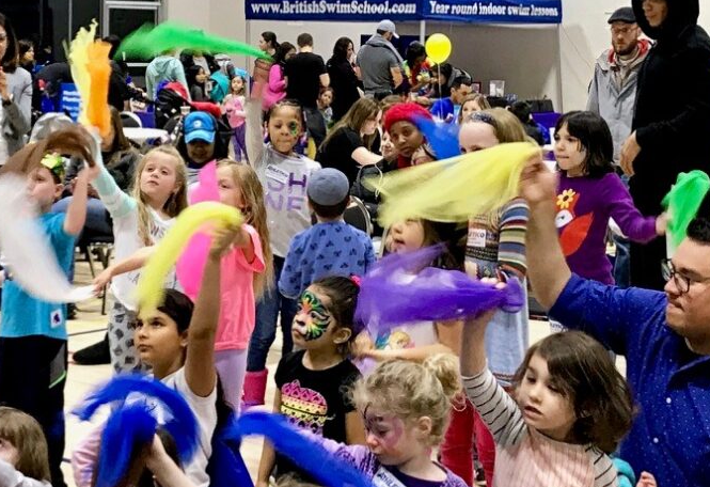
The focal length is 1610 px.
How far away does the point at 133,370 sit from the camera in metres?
4.09

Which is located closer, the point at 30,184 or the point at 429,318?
the point at 429,318

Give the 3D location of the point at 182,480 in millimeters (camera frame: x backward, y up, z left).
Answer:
(-2866, -425, 310)

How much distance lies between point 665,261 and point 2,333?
2715 mm

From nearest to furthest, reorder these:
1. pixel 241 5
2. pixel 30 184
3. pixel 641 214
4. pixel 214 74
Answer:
pixel 30 184 < pixel 641 214 < pixel 214 74 < pixel 241 5

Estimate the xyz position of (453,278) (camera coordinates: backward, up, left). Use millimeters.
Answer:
(-3182, -68, -190)

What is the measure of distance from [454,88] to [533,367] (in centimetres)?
1129

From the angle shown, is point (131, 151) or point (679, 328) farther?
point (131, 151)

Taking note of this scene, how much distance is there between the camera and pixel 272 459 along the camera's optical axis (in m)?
4.10

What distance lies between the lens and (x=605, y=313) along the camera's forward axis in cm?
365

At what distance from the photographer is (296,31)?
58.9ft

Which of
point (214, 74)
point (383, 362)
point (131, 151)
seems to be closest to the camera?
point (383, 362)

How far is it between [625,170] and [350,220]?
1.03 metres

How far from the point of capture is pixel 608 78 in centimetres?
852

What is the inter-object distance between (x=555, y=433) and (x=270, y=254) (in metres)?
2.77

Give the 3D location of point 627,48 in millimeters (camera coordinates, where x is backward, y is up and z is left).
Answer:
(-8157, 959, -1334)

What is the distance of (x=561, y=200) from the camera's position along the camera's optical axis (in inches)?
204

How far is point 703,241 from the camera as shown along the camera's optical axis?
340 cm

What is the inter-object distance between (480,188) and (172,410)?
699 millimetres

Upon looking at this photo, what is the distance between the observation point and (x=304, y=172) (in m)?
5.95

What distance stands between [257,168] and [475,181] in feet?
10.3

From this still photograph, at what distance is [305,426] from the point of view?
4.03 m

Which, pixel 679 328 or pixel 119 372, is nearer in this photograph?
pixel 679 328
